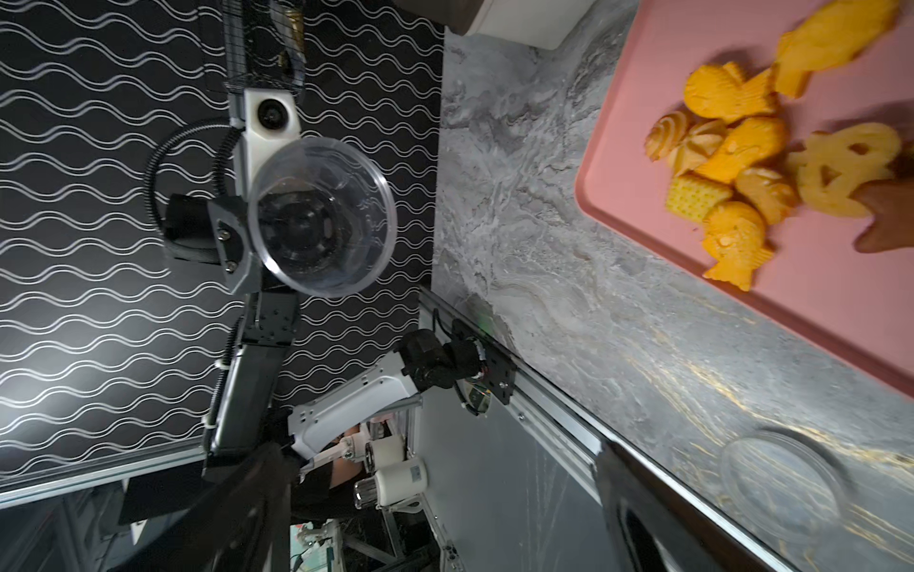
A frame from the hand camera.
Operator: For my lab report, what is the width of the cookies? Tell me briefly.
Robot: Maybe 29 millimetres.
